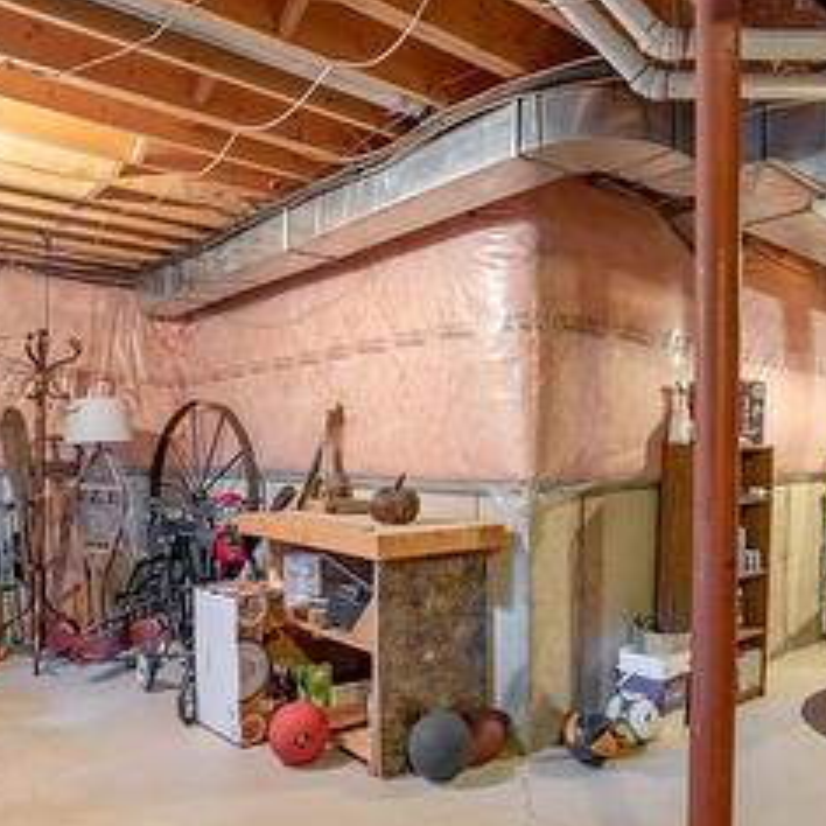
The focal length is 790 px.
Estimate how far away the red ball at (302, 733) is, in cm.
325.0
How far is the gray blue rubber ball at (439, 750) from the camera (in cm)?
311.5
